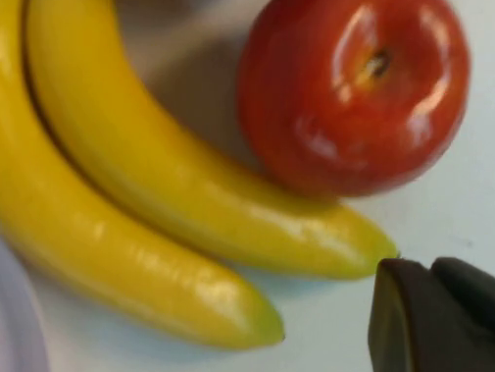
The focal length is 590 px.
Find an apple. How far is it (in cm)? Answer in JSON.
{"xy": [355, 66], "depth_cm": 18.9}
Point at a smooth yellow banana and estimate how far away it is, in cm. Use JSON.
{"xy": [159, 171], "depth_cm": 21.4}
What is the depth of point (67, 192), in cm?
21.6
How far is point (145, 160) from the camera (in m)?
0.213
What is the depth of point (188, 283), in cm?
22.5
